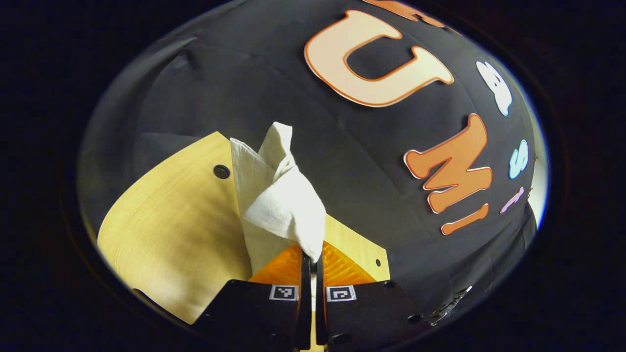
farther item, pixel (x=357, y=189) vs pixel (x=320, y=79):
pixel (x=357, y=189)
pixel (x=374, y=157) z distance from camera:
0.451m
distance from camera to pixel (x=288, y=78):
0.353m
